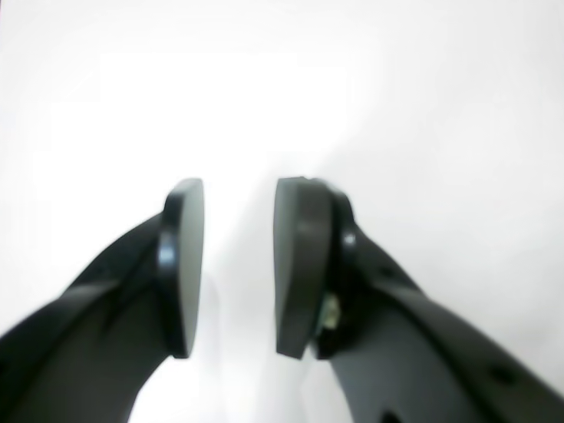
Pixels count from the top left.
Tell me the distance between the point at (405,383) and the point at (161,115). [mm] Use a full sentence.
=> The 3D distance between the point at (405,383) and the point at (161,115) comes to 172 mm.
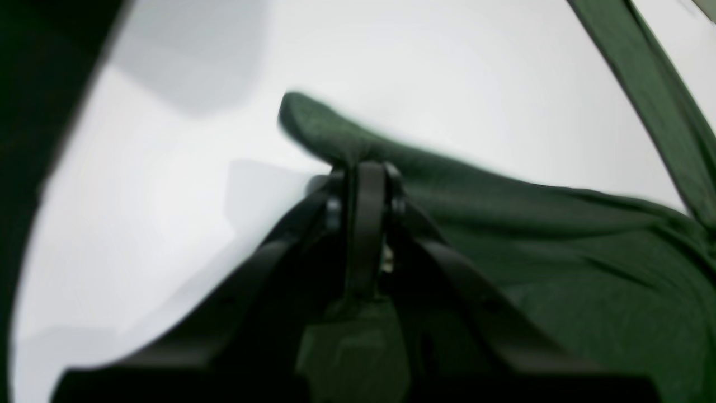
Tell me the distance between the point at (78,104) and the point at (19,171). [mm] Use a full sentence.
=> The 3D distance between the point at (78,104) and the point at (19,171) comes to 44 mm.
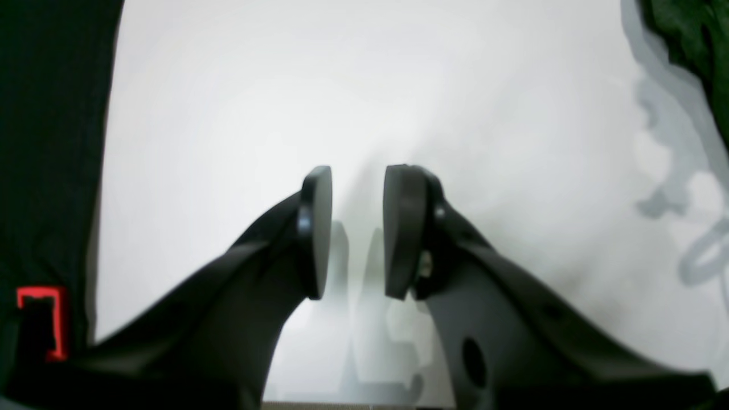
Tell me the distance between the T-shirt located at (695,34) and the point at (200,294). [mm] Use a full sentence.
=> The 3D distance between the T-shirt located at (695,34) and the point at (200,294) comes to 257 mm.
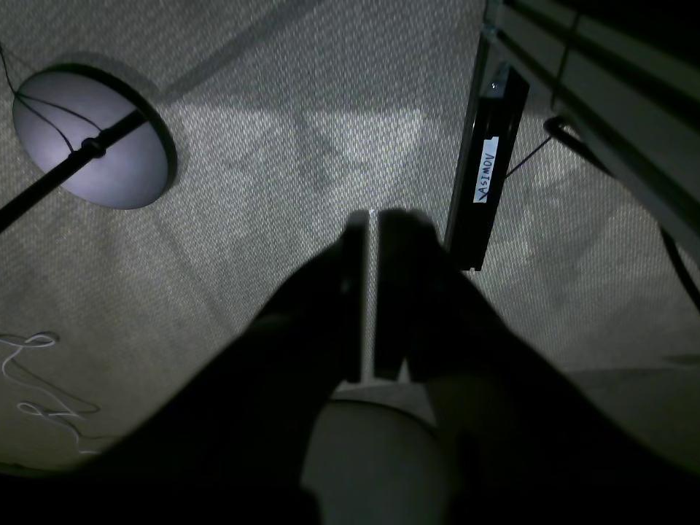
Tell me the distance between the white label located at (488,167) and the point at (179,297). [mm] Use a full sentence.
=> The 3D distance between the white label located at (488,167) and the point at (179,297) comes to 628 mm.
